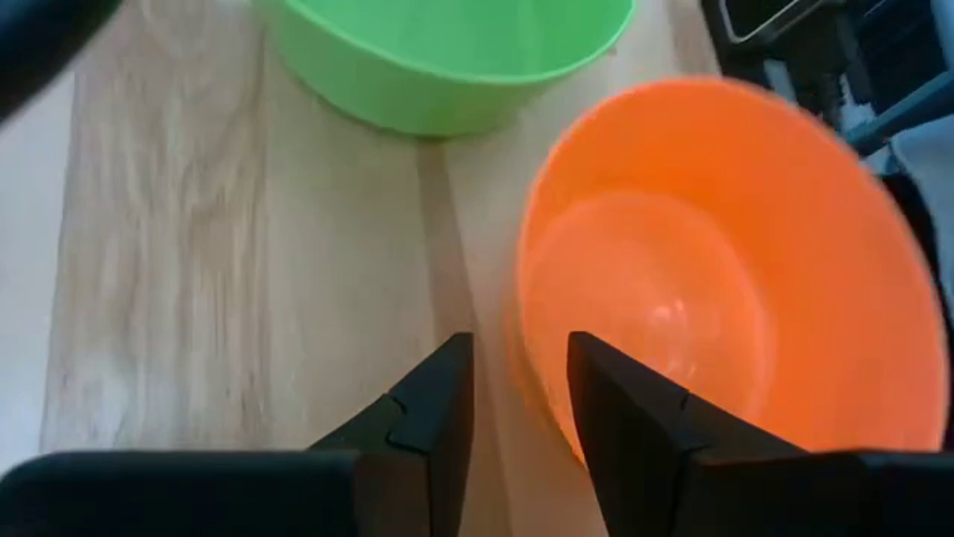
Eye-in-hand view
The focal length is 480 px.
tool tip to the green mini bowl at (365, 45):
8 centimeters
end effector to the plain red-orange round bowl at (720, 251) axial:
6 centimeters
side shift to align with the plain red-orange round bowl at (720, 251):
7 centimeters right
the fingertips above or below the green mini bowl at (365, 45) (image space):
below
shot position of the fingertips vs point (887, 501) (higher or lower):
higher
